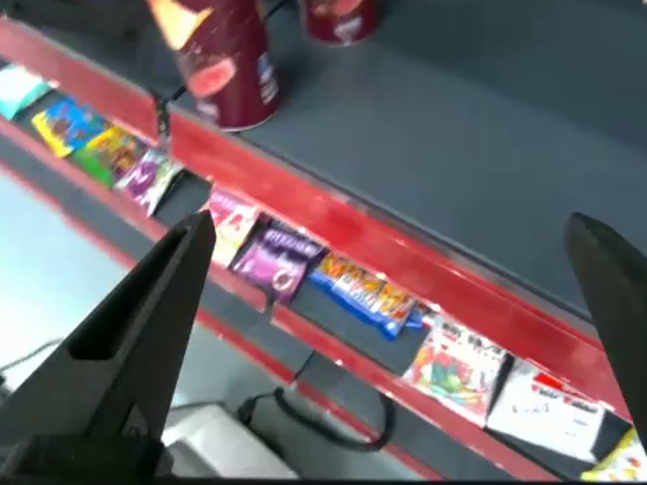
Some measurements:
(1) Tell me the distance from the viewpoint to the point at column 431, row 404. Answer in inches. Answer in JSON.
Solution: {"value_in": 24.9}
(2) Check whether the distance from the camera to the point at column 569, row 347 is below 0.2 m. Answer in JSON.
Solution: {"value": false}
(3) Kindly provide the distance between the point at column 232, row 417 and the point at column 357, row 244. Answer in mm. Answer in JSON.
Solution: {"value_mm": 733}
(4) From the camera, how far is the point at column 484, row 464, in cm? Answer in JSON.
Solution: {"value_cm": 93.2}
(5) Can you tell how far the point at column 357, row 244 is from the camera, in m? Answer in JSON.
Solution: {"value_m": 0.313}
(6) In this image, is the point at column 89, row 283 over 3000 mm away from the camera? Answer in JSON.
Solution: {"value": false}
